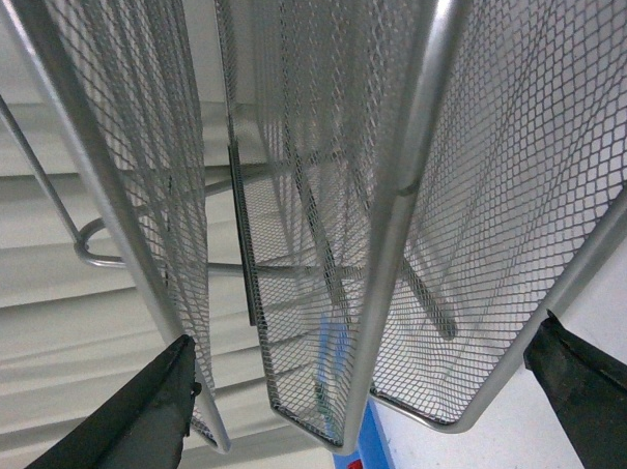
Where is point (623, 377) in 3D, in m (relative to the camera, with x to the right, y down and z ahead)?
(0.057, 0.027, 0.075)

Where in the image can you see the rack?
(396, 187)

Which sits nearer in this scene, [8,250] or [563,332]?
[563,332]

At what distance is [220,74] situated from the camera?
1.226ft

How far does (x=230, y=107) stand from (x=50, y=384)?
0.503m

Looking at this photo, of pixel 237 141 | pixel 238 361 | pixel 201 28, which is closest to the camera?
pixel 201 28

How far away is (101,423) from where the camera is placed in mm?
70

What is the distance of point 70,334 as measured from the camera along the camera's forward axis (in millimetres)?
541

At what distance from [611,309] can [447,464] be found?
0.743 ft

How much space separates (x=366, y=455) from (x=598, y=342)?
1.271 ft

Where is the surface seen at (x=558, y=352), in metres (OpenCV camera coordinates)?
(0.053, 0.026, 0.089)

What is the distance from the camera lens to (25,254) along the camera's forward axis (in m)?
0.444

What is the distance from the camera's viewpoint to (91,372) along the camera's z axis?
609 mm

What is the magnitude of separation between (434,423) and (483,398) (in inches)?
1.46

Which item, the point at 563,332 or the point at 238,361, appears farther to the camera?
the point at 238,361

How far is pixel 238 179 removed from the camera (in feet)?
1.228

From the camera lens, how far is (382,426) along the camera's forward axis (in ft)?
1.547

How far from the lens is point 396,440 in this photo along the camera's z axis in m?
0.433
